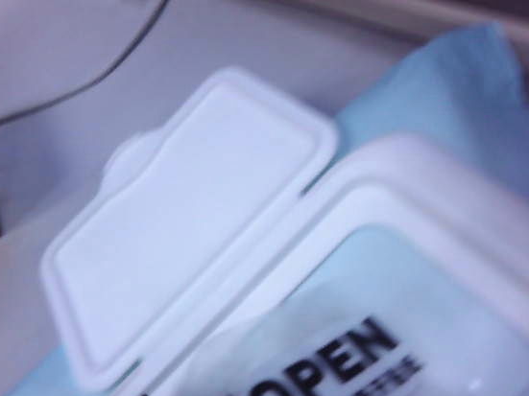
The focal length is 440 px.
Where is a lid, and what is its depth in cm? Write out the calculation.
Position in the image: (196, 189)
Endpoints: (74, 373), (273, 89)
Size in pixels = √((273 - 74)² + (373 - 89)²) = 347 px
Physical size ≈ 10.2 cm
Distance from the camera = focal length · physical size / size in pixels = 440 · 10.2 / 347 = 12.9 cm
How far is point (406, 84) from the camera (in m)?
0.13
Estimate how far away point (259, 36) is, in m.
0.21
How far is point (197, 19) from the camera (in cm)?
22.1
